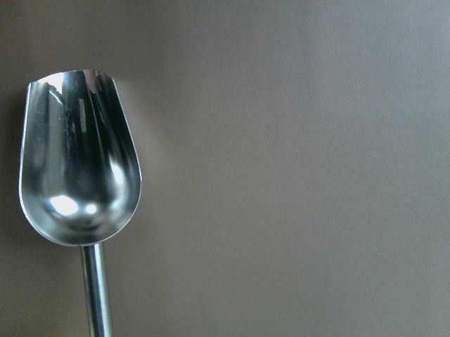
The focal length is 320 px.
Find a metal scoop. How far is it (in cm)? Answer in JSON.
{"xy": [80, 178], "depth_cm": 27.7}
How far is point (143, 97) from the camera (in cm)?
29.2
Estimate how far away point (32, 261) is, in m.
0.308
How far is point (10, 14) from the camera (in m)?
0.272
